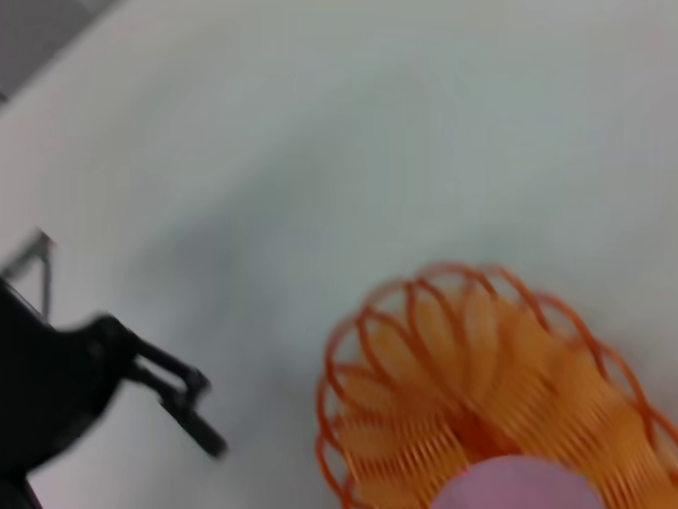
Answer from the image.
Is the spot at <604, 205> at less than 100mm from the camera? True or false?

False

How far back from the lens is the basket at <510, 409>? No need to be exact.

321mm

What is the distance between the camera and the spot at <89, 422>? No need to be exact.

287mm

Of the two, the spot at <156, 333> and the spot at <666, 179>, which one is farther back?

The spot at <156, 333>

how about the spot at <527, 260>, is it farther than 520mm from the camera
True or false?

False

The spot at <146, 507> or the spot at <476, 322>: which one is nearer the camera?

The spot at <476, 322>

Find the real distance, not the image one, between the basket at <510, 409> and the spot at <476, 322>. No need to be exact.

41mm

